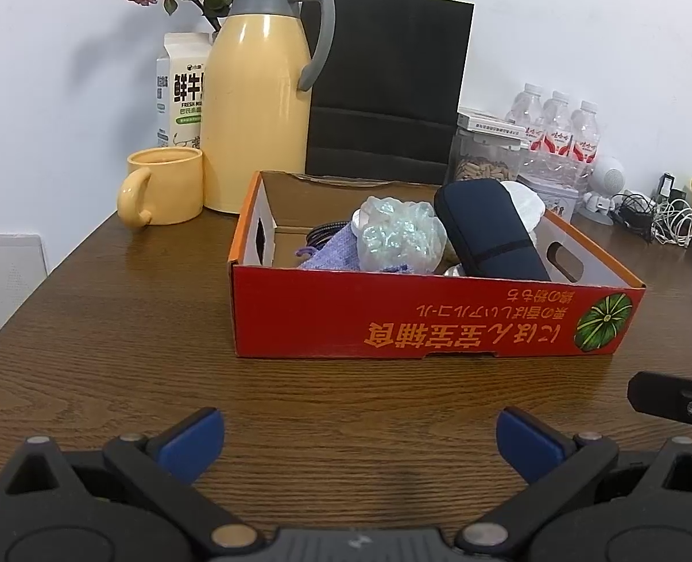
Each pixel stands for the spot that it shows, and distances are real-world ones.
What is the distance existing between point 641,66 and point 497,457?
87.6 cm

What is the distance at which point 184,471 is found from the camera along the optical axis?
0.11 metres

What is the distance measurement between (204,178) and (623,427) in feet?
1.69

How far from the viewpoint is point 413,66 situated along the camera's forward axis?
0.58m

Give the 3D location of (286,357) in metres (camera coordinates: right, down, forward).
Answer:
(-0.040, 0.051, 0.285)

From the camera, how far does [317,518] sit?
0.18m

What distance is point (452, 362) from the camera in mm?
303

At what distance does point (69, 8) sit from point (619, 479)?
0.96 meters

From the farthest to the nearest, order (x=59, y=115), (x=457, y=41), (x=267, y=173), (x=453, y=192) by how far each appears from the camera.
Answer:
(x=59, y=115) → (x=457, y=41) → (x=267, y=173) → (x=453, y=192)

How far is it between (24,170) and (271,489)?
898 millimetres

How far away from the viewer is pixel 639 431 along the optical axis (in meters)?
0.25

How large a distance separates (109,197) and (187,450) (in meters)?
0.81

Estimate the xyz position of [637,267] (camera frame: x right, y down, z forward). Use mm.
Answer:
(450, -27, 554)

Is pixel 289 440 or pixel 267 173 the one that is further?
pixel 267 173

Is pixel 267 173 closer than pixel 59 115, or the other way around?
pixel 267 173

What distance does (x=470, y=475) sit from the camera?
21.4cm

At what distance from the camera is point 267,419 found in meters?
0.24

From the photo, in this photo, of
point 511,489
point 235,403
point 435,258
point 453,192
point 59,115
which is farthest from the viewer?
point 59,115

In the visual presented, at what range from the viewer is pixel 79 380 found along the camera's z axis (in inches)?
9.51

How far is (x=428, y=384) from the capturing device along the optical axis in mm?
279

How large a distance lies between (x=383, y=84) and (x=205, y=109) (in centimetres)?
26.7

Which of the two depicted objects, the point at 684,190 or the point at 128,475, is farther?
the point at 684,190

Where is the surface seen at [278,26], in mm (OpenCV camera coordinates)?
(-81, -298, 433)
